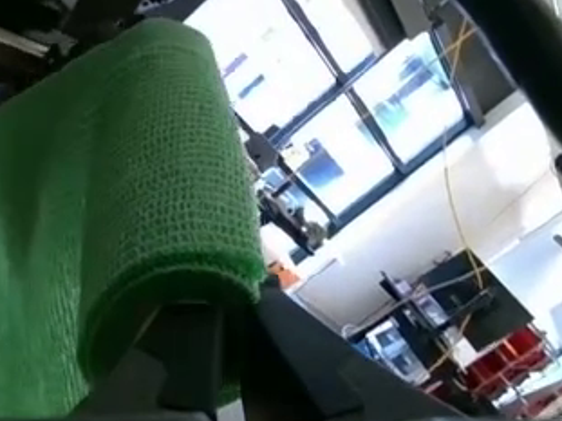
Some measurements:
Give me the depth of the spot at pixel 322,118. A rough figure will do. Reply in plain English. Answer: It's 4.8 m away.
Would the spot at pixel 452,217 be more than 4 m from the camera in this shot? Answer: Yes.
From the camera, how far is the spot at pixel 445,89? A rough figure will do. Reply in plain English. Answer: Roughly 4.9 m from the viewpoint.
For this image, determine the depth of the spot at pixel 432,340. A rough figure will do. Reply in plain English. Answer: About 3.5 m from the camera.
How far off is the spot at pixel 412,60 from whoever took this picture? A rough figure will do. Reply in plain English. Answer: The camera is 4.7 m from the spot at pixel 412,60.
I'd like to know the distance between the spot at pixel 445,89 and the spot at pixel 322,118. A rough figure will do. Reply in plain English. Answer: It's about 1.0 m.
